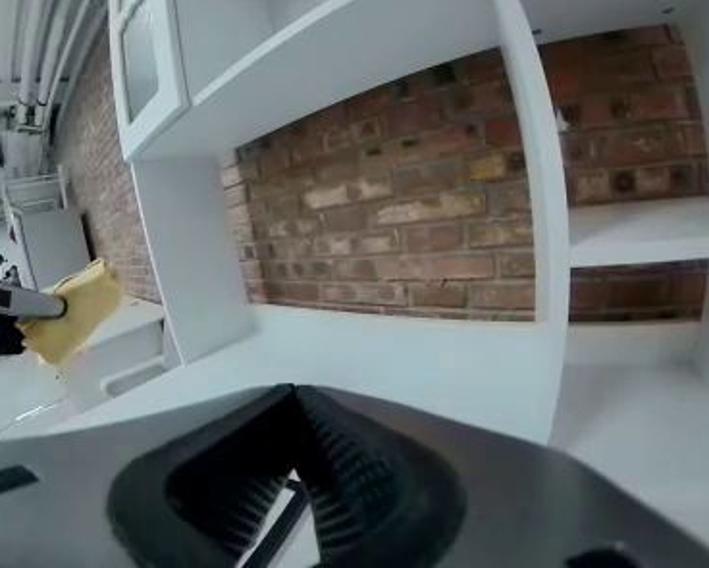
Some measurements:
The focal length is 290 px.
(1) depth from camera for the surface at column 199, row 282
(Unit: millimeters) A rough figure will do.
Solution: 662 millimeters.
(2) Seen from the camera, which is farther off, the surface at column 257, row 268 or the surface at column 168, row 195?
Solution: The surface at column 257, row 268.
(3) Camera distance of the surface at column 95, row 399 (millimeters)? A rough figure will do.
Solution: 843 millimeters.
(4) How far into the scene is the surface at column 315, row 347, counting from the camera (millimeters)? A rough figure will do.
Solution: 666 millimeters.
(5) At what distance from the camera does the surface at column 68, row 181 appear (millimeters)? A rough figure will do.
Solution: 1864 millimeters.
